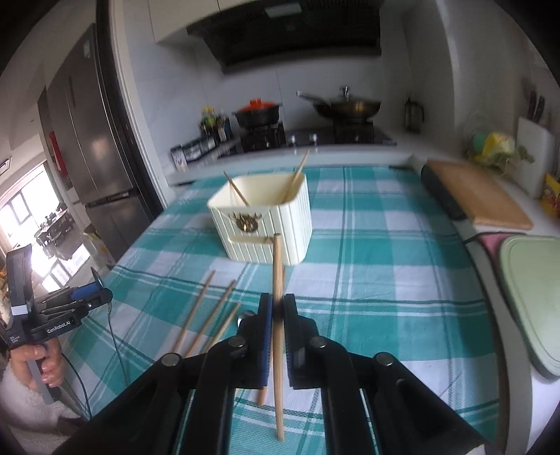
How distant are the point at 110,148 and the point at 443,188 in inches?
52.30

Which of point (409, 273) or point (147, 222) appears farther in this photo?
point (147, 222)

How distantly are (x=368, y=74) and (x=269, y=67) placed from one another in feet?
1.841

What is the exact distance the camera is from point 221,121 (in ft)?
3.668

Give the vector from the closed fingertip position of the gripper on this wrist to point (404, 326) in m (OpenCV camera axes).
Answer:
(0.178, 0.082, 0.117)

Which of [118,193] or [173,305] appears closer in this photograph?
[173,305]

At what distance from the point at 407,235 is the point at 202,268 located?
16.83 inches

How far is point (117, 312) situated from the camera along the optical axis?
14.07 inches

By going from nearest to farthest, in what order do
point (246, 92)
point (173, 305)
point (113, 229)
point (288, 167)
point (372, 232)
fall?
point (173, 305), point (372, 232), point (288, 167), point (246, 92), point (113, 229)

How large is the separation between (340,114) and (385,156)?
0.276 m

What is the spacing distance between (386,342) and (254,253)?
0.266m

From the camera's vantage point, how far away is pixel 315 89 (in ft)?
3.195

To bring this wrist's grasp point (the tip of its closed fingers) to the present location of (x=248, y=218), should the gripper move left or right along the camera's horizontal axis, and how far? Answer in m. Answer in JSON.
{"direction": "left", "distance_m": 0.044}

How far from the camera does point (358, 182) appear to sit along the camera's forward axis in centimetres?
59.0

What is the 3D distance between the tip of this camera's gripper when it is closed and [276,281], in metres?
0.012

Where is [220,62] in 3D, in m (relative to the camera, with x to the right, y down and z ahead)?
(-0.311, -0.999, 0.861)

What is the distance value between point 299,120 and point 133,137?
89.6 centimetres

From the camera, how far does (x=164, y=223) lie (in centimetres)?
62.7

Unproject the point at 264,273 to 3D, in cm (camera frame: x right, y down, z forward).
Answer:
(-2.2, 5.8, 38.4)

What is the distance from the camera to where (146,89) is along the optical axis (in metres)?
0.657

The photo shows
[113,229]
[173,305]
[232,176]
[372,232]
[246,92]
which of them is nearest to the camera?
[173,305]

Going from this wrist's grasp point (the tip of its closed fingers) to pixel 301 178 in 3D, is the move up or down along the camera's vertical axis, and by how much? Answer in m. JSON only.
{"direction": "up", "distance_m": 0.152}

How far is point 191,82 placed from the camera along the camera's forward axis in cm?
94.8

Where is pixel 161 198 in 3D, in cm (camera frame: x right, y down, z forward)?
(-53.7, -20.2, 89.2)

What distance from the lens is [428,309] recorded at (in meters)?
0.253

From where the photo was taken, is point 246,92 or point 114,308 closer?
point 114,308

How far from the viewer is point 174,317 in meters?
0.336
